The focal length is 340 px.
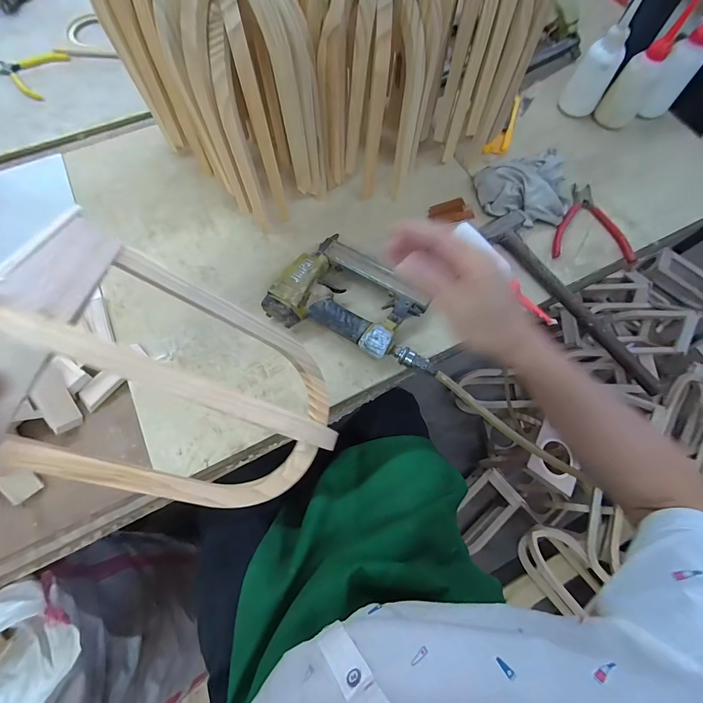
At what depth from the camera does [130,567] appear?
2.015 feet

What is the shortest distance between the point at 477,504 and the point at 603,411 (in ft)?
2.885

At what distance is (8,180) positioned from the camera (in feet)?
1.861

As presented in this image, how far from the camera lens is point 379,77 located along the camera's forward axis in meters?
0.376

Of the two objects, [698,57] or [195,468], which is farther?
[698,57]

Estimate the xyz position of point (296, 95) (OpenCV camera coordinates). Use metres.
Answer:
(-0.059, -0.278, 0.371)

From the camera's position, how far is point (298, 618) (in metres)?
0.381

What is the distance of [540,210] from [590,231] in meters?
0.086

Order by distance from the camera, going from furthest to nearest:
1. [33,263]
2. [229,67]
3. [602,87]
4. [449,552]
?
1. [602,87]
2. [449,552]
3. [229,67]
4. [33,263]

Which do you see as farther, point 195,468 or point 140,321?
point 140,321

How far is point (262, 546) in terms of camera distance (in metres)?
0.459

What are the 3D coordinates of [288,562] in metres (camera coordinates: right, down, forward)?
(-0.081, 0.270, 0.439)

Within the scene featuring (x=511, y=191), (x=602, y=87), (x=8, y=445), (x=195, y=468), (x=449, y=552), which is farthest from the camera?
(x=602, y=87)

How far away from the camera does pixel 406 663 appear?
0.273 meters

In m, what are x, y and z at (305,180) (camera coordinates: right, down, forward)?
(-0.065, -0.241, 0.485)

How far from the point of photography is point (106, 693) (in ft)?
1.549

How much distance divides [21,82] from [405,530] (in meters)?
1.017

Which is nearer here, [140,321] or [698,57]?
[140,321]

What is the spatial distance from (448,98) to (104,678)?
3.062 ft

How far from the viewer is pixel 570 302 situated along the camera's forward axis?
46.4 centimetres

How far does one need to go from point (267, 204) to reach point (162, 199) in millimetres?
211

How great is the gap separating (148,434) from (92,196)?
1.350 feet

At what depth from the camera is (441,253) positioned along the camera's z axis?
258 millimetres
